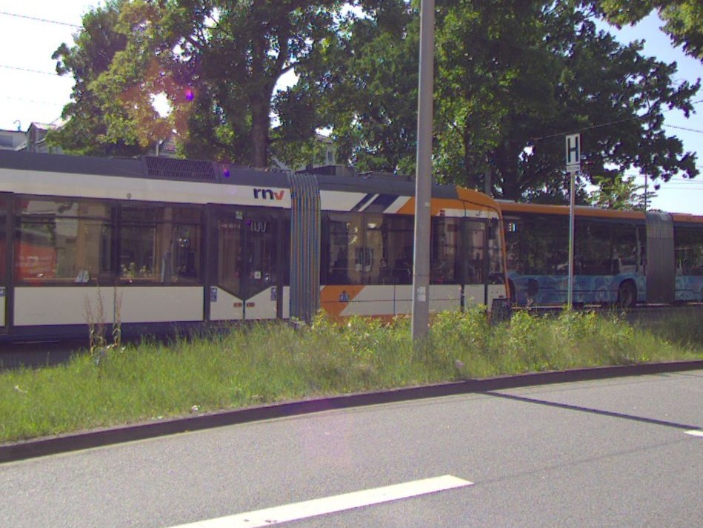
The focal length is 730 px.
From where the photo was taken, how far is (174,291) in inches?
508

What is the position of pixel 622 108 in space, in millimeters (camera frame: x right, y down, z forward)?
(17325, -9701, 49510)

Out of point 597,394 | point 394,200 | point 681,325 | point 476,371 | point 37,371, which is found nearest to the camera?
point 37,371

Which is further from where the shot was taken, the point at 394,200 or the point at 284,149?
the point at 284,149

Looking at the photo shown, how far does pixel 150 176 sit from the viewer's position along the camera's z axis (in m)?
12.6

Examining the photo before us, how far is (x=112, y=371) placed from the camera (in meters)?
7.95

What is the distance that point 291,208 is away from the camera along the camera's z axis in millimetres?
14424

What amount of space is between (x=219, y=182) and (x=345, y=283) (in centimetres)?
343

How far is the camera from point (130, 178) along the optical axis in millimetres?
12399

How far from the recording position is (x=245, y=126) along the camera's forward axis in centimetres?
2740

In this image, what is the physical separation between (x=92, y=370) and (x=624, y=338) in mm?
8095

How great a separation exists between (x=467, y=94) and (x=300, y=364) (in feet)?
70.2

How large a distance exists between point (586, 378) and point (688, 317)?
5.77 m

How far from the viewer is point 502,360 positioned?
32.7ft

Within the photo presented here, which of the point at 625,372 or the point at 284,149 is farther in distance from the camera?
the point at 284,149

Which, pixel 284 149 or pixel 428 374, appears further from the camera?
pixel 284 149

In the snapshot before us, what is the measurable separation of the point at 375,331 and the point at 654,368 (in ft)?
12.9

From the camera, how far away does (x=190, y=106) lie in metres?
23.2

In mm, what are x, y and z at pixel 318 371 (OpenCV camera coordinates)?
(-400, 1194, 8455)

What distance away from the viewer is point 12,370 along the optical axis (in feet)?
25.8

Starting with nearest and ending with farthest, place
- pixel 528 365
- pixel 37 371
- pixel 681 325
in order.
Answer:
1. pixel 37 371
2. pixel 528 365
3. pixel 681 325

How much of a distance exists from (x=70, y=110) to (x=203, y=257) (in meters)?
32.0

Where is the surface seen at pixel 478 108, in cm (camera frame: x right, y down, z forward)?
(475, -570, 2856)
